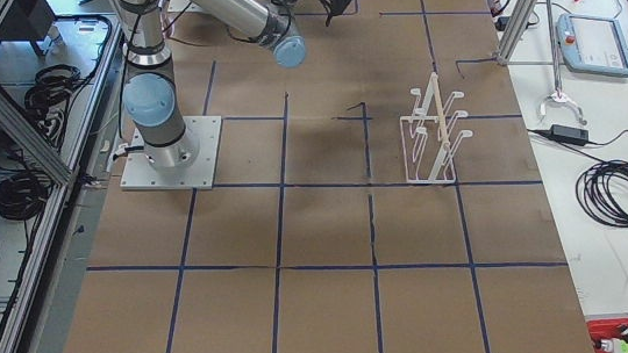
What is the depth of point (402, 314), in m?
1.001
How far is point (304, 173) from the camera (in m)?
1.199
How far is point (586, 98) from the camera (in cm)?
142.9
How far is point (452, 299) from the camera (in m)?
1.018
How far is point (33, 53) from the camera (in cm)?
238.1
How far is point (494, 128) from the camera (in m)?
1.266
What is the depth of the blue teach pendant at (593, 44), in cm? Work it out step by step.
Edge pixels: (560, 41), (626, 48)
Physical size ≈ 22.7 cm
Size in the image = √((626 − 560)² + (48 − 41)²) = 66 px
Focal length ≈ 430 px
Distance = focal length × physical size ÷ size in the image = 430 × 22.7 ÷ 66 = 147.9 cm
